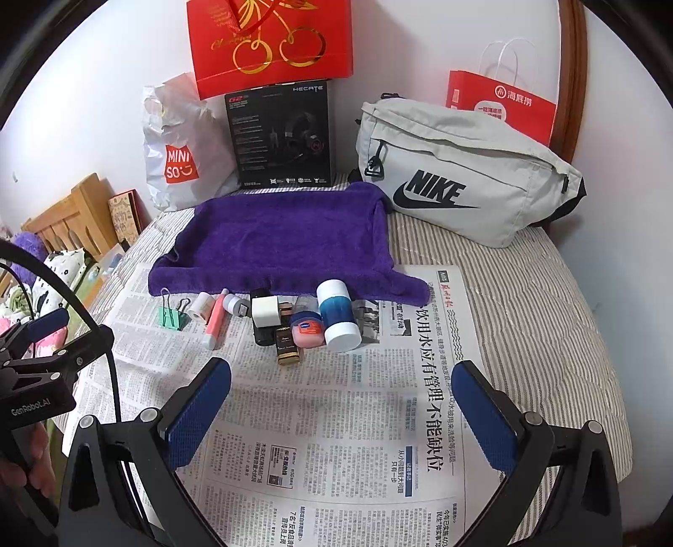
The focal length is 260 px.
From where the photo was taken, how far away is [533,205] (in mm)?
305

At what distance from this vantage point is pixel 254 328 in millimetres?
276

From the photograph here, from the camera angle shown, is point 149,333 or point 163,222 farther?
point 163,222

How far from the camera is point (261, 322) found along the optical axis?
26.5cm

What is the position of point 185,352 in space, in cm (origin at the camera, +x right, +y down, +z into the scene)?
(-18.8, 7.9, 26.2)

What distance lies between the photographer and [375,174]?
40.8cm

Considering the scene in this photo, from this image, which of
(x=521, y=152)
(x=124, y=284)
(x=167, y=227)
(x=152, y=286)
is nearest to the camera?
(x=521, y=152)

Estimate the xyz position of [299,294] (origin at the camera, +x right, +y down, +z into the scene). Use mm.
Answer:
(-54, 10, 318)

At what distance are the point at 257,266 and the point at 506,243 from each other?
405 millimetres

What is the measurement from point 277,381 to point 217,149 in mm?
469

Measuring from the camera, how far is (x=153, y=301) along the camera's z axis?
0.321 metres

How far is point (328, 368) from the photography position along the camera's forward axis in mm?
254

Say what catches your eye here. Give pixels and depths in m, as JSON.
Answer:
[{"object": "pink Vaseline tin", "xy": [306, 330], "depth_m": 0.263}, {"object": "blue-and-white bottle", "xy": [337, 316], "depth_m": 0.260}]

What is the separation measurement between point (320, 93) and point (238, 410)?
50.0 cm

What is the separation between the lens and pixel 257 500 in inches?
6.27

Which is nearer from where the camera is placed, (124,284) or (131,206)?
(124,284)

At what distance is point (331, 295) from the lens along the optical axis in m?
0.277

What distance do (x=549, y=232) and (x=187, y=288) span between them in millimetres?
772
